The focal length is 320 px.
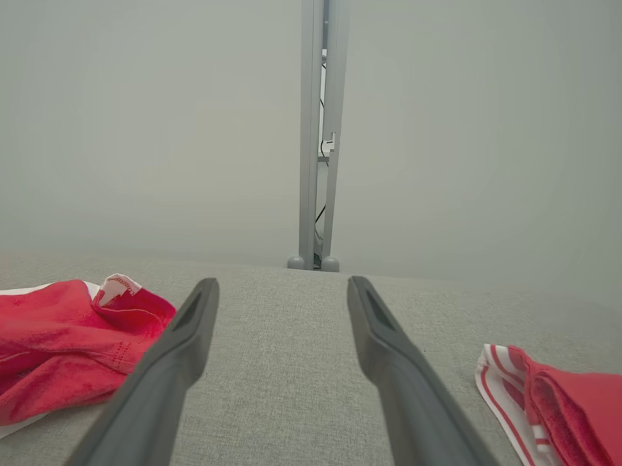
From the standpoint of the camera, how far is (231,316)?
295mm

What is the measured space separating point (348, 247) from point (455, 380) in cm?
45.9

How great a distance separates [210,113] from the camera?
0.592m

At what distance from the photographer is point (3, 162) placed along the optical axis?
0.633m

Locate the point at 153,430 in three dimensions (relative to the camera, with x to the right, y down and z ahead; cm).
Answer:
(-3.0, 3.7, 5.5)

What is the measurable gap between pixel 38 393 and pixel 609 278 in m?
0.920

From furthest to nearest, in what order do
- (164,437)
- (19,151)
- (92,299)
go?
(19,151)
(92,299)
(164,437)

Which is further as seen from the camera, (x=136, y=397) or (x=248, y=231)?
(x=248, y=231)

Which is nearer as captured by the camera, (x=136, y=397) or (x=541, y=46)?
(x=136, y=397)

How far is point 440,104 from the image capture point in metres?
0.575

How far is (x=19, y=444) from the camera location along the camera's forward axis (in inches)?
6.48

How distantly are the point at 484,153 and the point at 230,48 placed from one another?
47.6 cm

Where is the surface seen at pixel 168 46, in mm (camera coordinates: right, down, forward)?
(-248, -322, 551)

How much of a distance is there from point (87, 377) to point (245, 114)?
1.680 ft

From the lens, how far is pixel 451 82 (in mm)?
561

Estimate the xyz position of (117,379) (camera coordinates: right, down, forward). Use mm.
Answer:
(-129, 98, 193)

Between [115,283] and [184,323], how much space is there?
8.33 inches

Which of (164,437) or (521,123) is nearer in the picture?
(164,437)

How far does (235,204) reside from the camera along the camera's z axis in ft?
2.162

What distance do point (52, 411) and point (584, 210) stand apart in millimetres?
823

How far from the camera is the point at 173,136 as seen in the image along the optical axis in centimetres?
61.0

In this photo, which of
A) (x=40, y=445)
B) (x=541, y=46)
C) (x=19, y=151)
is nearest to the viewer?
(x=40, y=445)

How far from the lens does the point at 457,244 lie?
0.671 m
